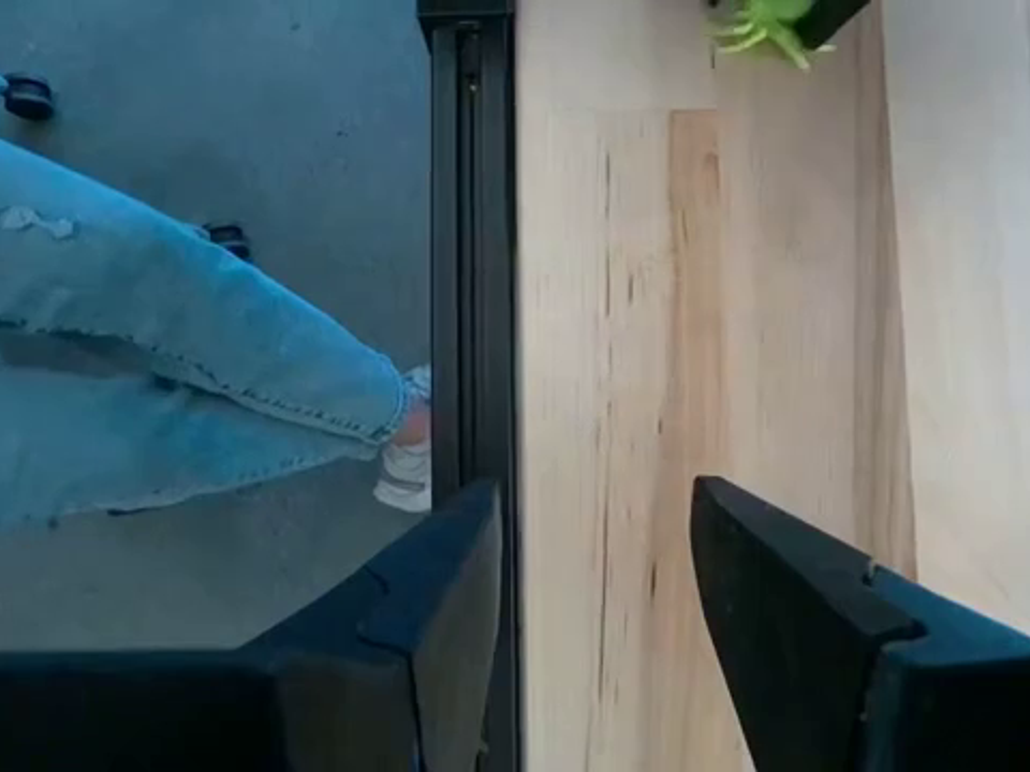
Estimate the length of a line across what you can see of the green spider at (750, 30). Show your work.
Physical size ≈ 2.0 cm
Opposite edges: (720, 29), (797, 34)
Size in pixels = √((797 − 720)² + (34 − 29)²) = 77 px
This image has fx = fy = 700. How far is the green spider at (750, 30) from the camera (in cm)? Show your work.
Distance from the camera = focal length × physical size / size in pixels = 700 × 2.0 / 77 = 18.2 cm
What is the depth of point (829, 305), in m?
0.174
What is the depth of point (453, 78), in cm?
18.1
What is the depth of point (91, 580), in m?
1.049
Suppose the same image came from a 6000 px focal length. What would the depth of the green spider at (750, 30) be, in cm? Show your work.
Distance from the camera = focal length × physical size / size in pixels = 6000 × 2.0 / 77 = 155.8 cm
